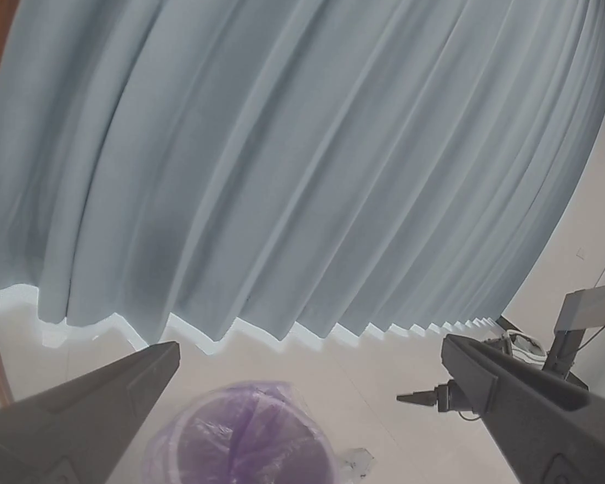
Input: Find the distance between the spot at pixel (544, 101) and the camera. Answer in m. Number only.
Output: 0.961
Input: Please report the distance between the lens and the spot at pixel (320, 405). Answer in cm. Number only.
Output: 75.8
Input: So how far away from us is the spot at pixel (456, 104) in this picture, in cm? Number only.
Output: 70.9
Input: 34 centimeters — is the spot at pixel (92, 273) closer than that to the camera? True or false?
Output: False
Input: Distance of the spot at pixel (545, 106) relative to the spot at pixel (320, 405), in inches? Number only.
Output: 61.5
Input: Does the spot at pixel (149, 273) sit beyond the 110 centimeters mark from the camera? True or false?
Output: False
